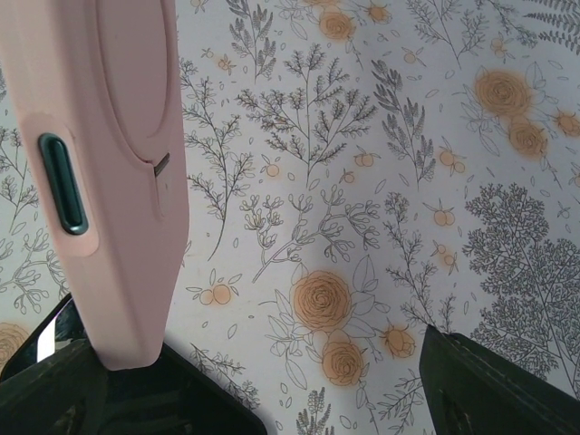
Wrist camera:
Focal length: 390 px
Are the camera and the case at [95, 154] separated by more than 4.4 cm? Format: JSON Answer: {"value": true}
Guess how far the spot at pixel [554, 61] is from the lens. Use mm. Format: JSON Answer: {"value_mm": 333}
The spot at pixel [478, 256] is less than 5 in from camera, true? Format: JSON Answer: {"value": false}
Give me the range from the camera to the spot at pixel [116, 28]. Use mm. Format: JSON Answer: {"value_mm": 72}
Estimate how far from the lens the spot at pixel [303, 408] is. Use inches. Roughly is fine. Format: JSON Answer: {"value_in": 9}
